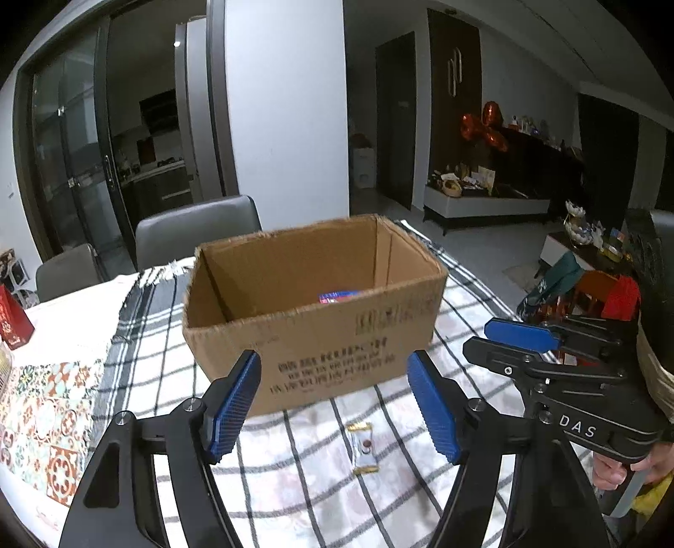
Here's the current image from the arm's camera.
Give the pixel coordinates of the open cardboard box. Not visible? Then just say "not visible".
<320, 325>

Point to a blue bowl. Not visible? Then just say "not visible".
not visible

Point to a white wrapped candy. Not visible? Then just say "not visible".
<365, 447>

